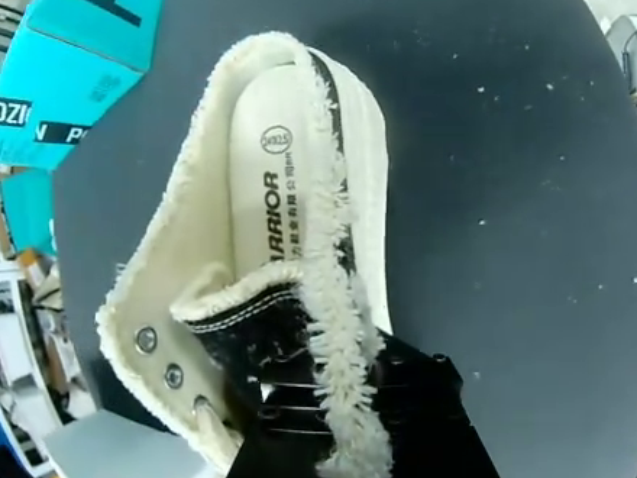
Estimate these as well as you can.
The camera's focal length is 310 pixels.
> What's the camera depth reading for the surface at (113, 255)?
(A) 5.8 inches
(B) 10.4 inches
(B) 10.4 inches
> Checking: how far is the surface at (519, 35) from my camera right now?
(A) 1.8 inches
(B) 2.9 inches
(C) 4.8 inches
(C) 4.8 inches
> Is distance camera to the surface at (419, 58) smaller than 8 inches?
(A) No
(B) Yes
(B) Yes
> Distance of the surface at (484, 113) from camera < 2.5 inches?
(A) Yes
(B) No
(B) No
> Estimate depth: the surface at (560, 187).
(A) 4.8 inches
(B) 9.1 inches
(A) 4.8 inches
> Please report the distance between the lens and the surface at (450, 99).
(A) 10.9 inches
(B) 5.6 inches
(B) 5.6 inches
